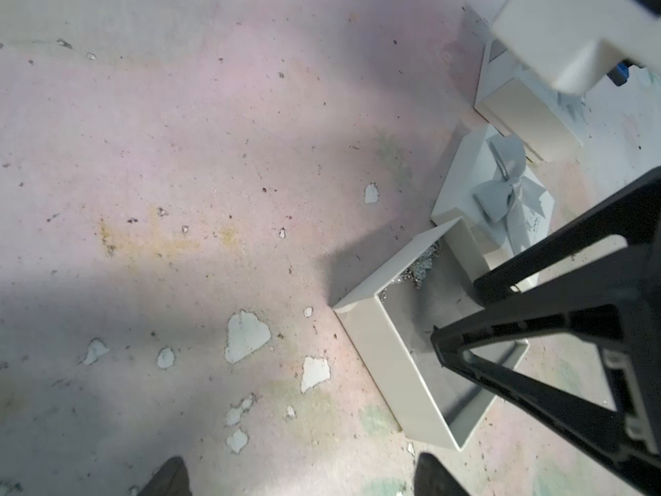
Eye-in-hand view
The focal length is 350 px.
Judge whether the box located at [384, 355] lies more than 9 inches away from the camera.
Nope.
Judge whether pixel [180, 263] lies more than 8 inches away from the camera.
Nope.
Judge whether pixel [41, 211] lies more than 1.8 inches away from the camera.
Yep.
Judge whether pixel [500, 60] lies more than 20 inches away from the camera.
Nope.
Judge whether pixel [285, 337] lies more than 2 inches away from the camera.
Yep.
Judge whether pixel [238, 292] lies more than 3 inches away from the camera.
Yep.
